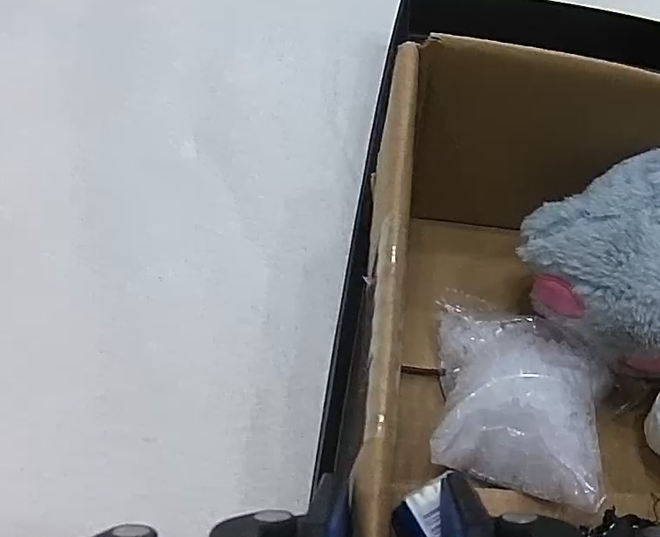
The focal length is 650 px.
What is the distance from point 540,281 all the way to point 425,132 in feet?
0.214

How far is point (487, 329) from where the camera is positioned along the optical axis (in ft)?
0.697

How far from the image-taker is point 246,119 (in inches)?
12.64

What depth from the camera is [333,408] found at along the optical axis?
9.14 inches

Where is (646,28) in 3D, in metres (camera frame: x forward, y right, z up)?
(0.302, 0.165, 0.133)

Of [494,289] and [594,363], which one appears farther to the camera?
[494,289]

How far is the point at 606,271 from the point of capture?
186 mm

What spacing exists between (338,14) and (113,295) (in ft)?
0.684

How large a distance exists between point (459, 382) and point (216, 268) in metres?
0.124

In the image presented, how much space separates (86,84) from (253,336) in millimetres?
196

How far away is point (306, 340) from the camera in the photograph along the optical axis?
0.840 feet

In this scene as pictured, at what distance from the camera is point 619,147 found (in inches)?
8.30

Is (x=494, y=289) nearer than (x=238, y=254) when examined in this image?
Yes

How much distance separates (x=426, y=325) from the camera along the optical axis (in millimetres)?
236

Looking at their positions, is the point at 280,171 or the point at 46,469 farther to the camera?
the point at 280,171

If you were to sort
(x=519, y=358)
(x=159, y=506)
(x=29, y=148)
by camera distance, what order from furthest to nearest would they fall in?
(x=29, y=148) > (x=159, y=506) > (x=519, y=358)

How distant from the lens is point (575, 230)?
7.69 inches

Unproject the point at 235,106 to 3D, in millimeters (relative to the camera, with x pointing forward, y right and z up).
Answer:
(326, -49, 83)

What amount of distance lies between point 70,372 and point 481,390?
0.556ft

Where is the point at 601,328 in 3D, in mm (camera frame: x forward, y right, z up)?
(192, 85, -18)

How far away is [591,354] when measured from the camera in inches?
7.94

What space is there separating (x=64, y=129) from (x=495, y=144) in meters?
0.233

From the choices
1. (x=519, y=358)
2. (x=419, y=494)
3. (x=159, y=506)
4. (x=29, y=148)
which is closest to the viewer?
(x=419, y=494)
